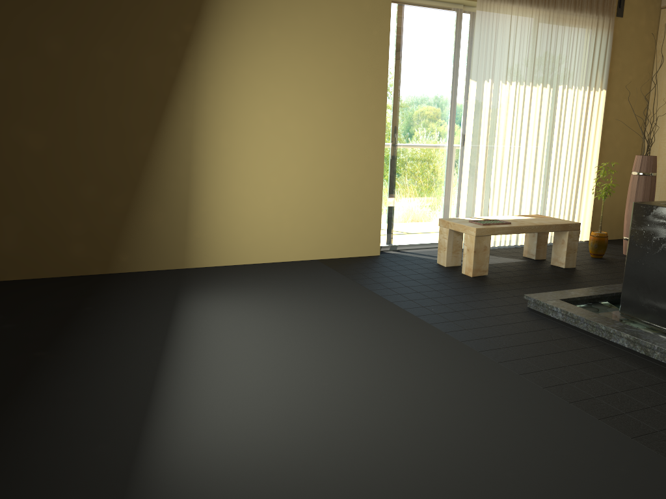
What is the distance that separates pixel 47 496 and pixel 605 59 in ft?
20.2

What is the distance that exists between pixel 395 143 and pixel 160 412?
369cm

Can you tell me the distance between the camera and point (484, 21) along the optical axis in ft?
17.3

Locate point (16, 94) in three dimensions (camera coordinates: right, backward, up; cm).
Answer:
(-216, -394, 100)

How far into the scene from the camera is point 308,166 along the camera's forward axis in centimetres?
489

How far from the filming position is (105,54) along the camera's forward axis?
411 cm

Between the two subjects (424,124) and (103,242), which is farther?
(424,124)

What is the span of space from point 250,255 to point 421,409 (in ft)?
8.90

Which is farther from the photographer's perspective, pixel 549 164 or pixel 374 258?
pixel 549 164

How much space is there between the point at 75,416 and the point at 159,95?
2724mm

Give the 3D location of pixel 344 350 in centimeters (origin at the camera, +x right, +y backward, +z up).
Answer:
(6, -301, -57)

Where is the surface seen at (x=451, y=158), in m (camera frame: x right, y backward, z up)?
(1.16, -5.65, 0.80)

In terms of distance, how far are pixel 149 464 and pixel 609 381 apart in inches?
81.6

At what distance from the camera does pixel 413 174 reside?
18.1 ft

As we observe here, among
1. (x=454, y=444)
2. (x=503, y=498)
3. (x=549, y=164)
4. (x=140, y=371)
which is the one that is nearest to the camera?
(x=503, y=498)

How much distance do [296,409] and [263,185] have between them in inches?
106

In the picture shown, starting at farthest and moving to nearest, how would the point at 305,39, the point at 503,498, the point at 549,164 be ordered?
the point at 549,164 → the point at 305,39 → the point at 503,498

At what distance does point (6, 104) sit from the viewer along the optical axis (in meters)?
3.92

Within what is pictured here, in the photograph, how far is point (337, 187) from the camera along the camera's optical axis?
5033 mm

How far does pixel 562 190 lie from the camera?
19.8 feet

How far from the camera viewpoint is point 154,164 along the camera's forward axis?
173 inches

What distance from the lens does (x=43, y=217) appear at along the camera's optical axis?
414cm

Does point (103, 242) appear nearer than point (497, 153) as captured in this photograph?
Yes
